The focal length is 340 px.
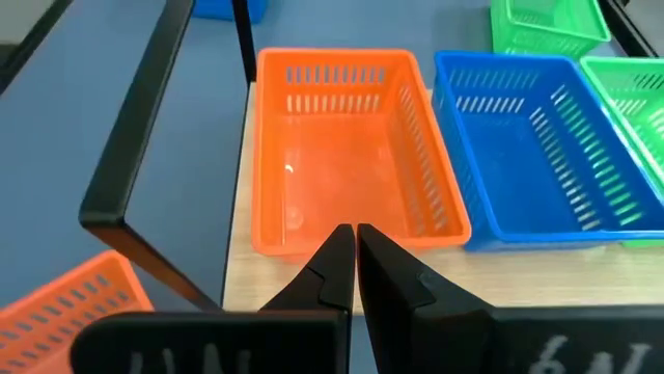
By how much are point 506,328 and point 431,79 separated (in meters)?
0.395

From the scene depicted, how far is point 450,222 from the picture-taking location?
18.4 centimetres

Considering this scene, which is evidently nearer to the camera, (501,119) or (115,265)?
(115,265)

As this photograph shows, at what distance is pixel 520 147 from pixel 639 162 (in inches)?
3.16

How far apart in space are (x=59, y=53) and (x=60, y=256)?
0.249 metres

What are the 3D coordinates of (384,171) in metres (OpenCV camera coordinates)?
(0.041, -0.013, 0.260)

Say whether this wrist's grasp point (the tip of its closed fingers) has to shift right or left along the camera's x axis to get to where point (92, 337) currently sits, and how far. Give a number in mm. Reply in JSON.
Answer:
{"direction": "left", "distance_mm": 34}

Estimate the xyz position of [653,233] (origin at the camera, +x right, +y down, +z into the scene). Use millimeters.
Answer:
(176, 24, 182)

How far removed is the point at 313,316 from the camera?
35 millimetres

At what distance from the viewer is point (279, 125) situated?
268mm

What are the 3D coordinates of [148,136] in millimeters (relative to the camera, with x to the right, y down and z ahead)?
(-52, -15, 96)

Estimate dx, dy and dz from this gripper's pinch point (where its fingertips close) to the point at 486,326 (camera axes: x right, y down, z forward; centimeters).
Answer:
(0.6, -0.4, -7.4)

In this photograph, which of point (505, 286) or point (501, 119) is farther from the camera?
point (501, 119)

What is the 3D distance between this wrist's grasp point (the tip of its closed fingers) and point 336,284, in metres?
0.043

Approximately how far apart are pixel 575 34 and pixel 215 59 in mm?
381

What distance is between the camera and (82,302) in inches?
8.06

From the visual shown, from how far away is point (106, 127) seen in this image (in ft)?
1.032

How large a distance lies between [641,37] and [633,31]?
0.050 feet

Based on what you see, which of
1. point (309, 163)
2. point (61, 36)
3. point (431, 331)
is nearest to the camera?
point (431, 331)

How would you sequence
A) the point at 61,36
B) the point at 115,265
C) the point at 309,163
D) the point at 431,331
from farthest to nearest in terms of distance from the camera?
the point at 61,36 > the point at 309,163 > the point at 115,265 > the point at 431,331

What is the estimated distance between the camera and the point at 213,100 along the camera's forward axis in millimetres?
345

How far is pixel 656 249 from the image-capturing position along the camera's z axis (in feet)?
0.792

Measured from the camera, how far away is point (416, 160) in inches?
9.03

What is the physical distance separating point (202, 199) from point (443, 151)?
0.642ft

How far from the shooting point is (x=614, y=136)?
0.224 meters

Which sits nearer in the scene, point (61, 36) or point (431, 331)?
point (431, 331)

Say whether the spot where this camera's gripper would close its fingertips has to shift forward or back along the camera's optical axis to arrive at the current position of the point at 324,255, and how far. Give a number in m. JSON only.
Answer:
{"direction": "back", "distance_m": 0.028}
